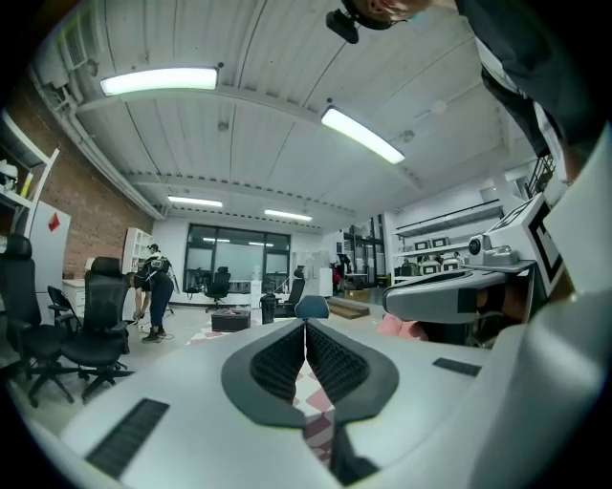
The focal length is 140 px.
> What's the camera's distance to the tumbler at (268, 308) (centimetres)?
80.4 cm
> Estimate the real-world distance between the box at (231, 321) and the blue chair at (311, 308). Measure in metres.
1.280 m
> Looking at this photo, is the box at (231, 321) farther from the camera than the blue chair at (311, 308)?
nope
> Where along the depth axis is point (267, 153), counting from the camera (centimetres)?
203.6 cm
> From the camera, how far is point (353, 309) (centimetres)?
360.2 cm
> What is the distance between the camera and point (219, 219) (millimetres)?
4326 mm
